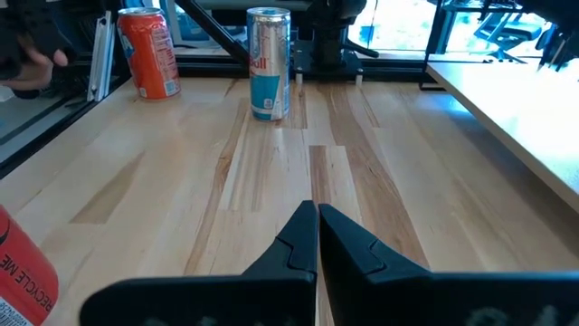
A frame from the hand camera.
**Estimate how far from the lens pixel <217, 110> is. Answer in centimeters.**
Approximately 43.0 centimeters

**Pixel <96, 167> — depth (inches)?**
Approximately 12.4 inches

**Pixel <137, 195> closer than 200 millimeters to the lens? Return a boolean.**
False

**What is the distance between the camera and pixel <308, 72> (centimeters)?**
Approximately 51.0 centimeters

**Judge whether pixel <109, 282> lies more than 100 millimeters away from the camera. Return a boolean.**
True

